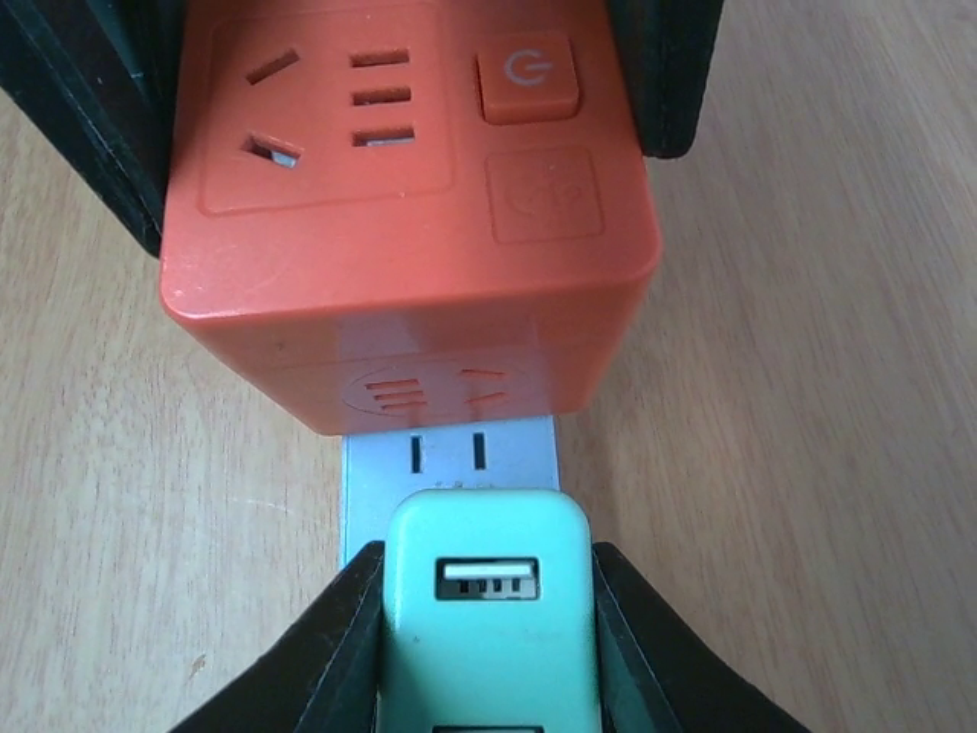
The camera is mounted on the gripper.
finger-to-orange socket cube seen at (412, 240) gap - 6 cm
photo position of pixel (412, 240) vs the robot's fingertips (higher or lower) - higher
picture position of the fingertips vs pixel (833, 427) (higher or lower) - lower
